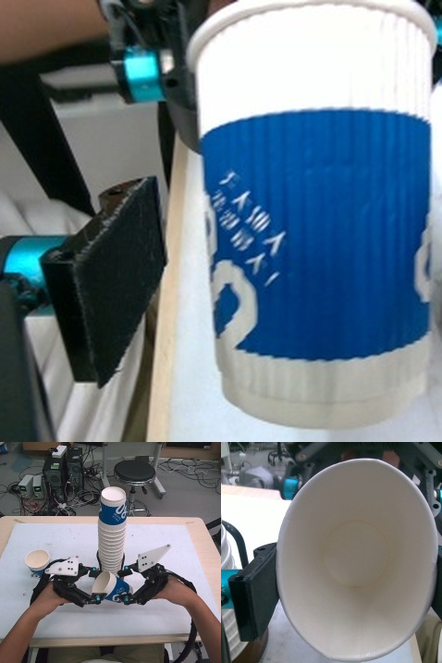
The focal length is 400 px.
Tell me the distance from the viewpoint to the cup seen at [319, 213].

83 millimeters

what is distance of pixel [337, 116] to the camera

82 millimeters

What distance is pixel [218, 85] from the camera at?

95 millimeters

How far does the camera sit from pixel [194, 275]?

278 millimeters

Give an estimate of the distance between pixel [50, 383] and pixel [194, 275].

117 millimeters

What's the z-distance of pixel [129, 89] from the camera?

125 millimeters

